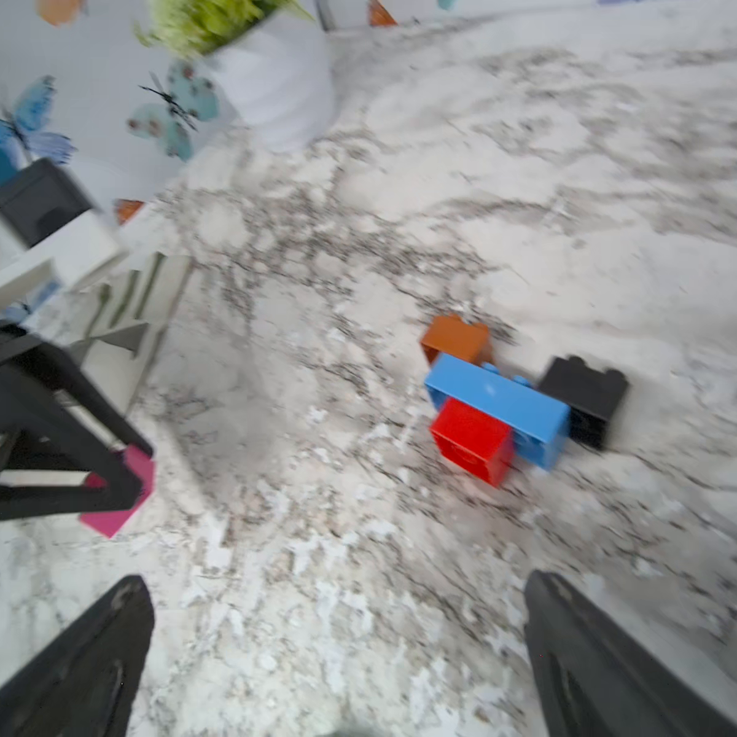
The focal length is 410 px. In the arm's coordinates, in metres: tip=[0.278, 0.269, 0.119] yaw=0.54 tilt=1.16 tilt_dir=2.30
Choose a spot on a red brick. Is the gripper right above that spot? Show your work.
Red brick: pixel (474, 440)
Going straight down, the gripper lands at: (433, 652)
Offset right in the image ≈ 0.036 m
Offset up in the image ≈ 0.070 m
Image right, in the arm's axes = (cos(yaw), sin(yaw)) = (cos(0.54), sin(0.54)) = (0.858, 0.514)
Image up, in the arm's axes = (-sin(yaw), cos(yaw)) = (-0.514, 0.858)
Move = offset right × image right + offset up × image up = 0.036 × (0.858, 0.514) + 0.070 × (-0.514, 0.858) = (-0.005, 0.079) m
New position = tip + move = (0.278, 0.269) + (-0.005, 0.079) = (0.273, 0.348) m
Length of the move = √((-0.005)² + 0.079²) = 0.079 m
Lined up (within 0.02 m)? 0.079 ≥ 0.02, so no
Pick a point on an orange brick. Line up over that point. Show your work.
Orange brick: pixel (456, 339)
Going straight down, the gripper lands at: (433, 652)
Offset right in the image ≈ 0.038 m
Offset up in the image ≈ 0.125 m
Image right, in the arm's axes = (cos(yaw), sin(yaw)) = (cos(0.54), sin(0.54)) = (0.858, 0.514)
Image up, in the arm's axes = (-sin(yaw), cos(yaw)) = (-0.514, 0.858)
Move = offset right × image right + offset up × image up = 0.038 × (0.858, 0.514) + 0.125 × (-0.514, 0.858) = (-0.032, 0.127) m
New position = tip + move = (0.278, 0.269) + (-0.032, 0.127) = (0.246, 0.396) m
Length of the move = √((-0.032)² + 0.127²) = 0.131 m
Lined up to begin with (within 0.02 m)? 0.131 ≥ 0.02, so no
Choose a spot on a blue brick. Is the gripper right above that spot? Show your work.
Blue brick: pixel (499, 406)
Going straight down, the gripper lands at: (433, 652)
Offset right in the image ≈ 0.050 m
Offset up in the image ≈ 0.083 m
Image right, in the arm's axes = (cos(yaw), sin(yaw)) = (cos(0.54), sin(0.54)) = (0.858, 0.514)
Image up, in the arm's axes = (-sin(yaw), cos(yaw)) = (-0.514, 0.858)
Move = offset right × image right + offset up × image up = 0.050 × (0.858, 0.514) + 0.083 × (-0.514, 0.858) = (0.000, 0.097) m
New position = tip + move = (0.278, 0.269) + (0.000, 0.097) = (0.278, 0.366) m
Length of the move = √(0.000² + 0.097²) = 0.097 m
Lined up (within 0.02 m)? 0.097 ≥ 0.02, so no
